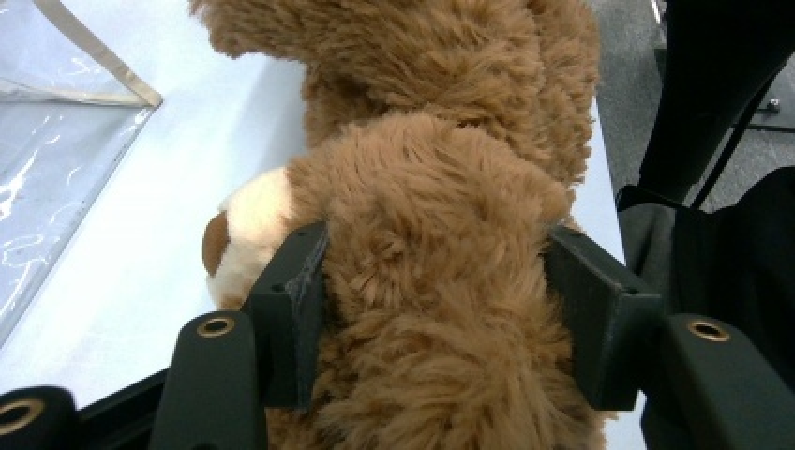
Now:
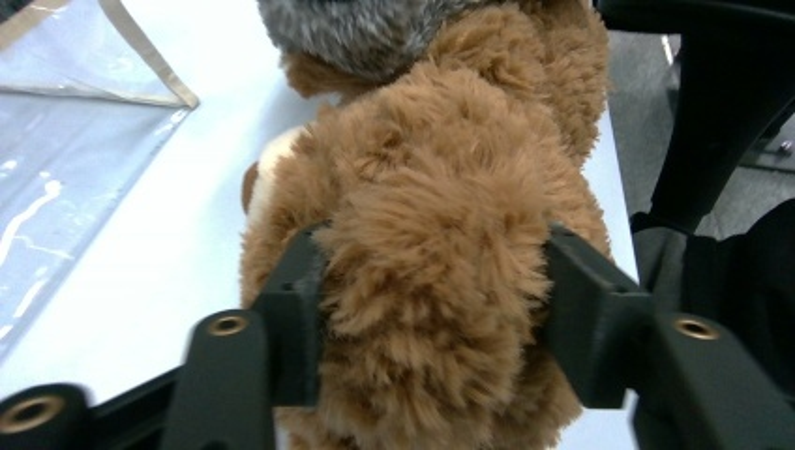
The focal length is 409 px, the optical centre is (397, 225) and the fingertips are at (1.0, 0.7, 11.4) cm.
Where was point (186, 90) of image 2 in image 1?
[147, 88]
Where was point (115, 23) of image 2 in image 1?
[55, 22]
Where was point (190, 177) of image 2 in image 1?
[159, 182]
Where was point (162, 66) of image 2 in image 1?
[116, 65]
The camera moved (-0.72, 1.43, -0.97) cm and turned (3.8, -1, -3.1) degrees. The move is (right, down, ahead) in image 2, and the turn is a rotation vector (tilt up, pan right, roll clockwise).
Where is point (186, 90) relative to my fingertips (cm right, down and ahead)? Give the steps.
Match in image 1: (147, 88)
Lens distortion: small
Corrected for the turn = (147, 88) rotated by (-3.8, 1, 3.1) degrees = (168, 106)
Parallax in x = 168 - 186 = -18 px
Pixels from centre = 168 - 397 = -229 px
Depth = (focal length · move right - pixels from centre · move ahead) / parallax = (409 · (-0.72) - (-229) · (-0.97)) / (-18) = (-294.48 - 222.13) / (-18) = -516.61 / (-18) = 28.7 cm
Right of the camera ≈ -15.0 cm
Down from the camera ≈ -9.5 cm
Offset = (right, down, depth) - fingertips = (-15.0, -9.5, 28.7) - (1.0, 0.7, 11.4) = (-16.0, -10.2, 17.3) cm
Between the fingers? no
